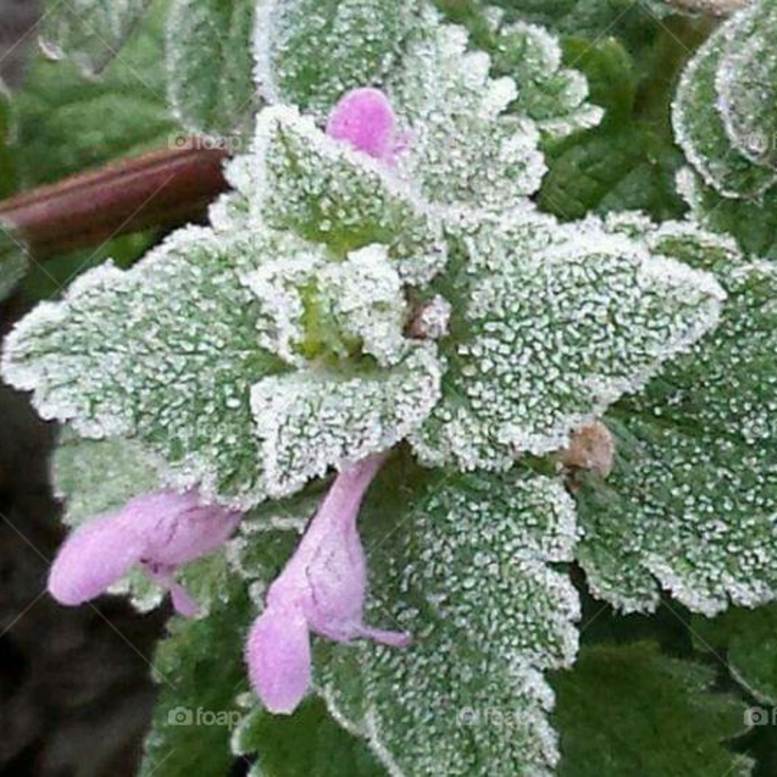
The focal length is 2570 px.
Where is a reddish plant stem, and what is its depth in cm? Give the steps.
Location: (115, 200)
Edges: (15, 226), (222, 171)
Apparent span = √((222 − 15)² + (226 − 171)²) = 214 px
Actual span ≈ 1.2 cm
Distance = focal length × actual span ÷ apparent span = 2570 × 1.2 ÷ 214 = 14.4 cm
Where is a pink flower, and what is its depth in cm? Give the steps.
Location: (317, 594)
Edges: (271, 710), (377, 453)
Apparent span = √((377 − 271)² + (710 − 453)²) = 278 px
Actual span ≈ 1.2 cm
Distance = focal length × actual span ÷ apparent span = 2570 × 1.2 ÷ 278 = 11.1 cm
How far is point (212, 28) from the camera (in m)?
0.138
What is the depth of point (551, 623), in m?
0.112
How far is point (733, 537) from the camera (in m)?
0.117
